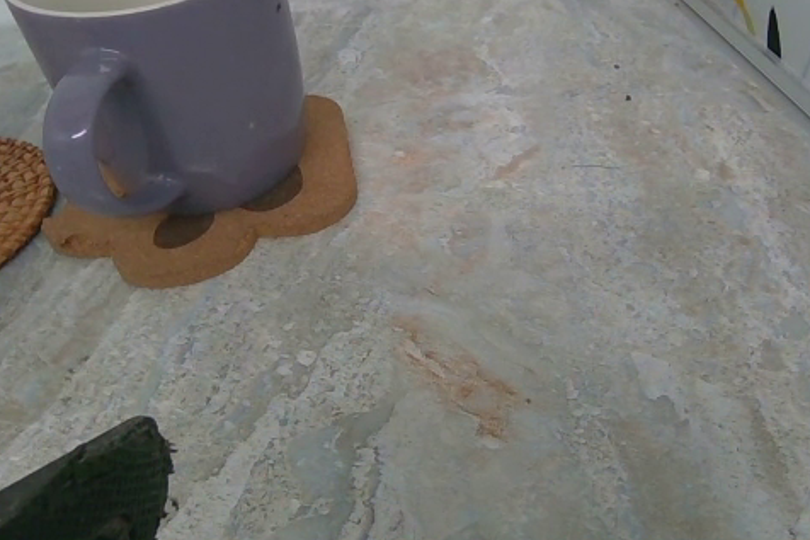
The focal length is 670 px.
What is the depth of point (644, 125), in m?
0.303
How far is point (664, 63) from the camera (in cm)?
34.2
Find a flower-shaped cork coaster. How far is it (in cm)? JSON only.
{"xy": [159, 249], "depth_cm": 24.2}
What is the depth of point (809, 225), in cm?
25.5
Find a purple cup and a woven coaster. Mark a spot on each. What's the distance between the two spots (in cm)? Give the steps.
Purple cup: pixel (155, 24), depth: about 19.5 cm
Woven coaster: pixel (7, 191), depth: about 26.9 cm
Difference across the image: about 10.8 cm
Depth difference = 26.9 - 19.5 = 7.4 cm
Total distance = sqrt(difference across the image^2 + depth difference^2) = sqrt(10.8^2 + 7.4^2) = 13.1 cm
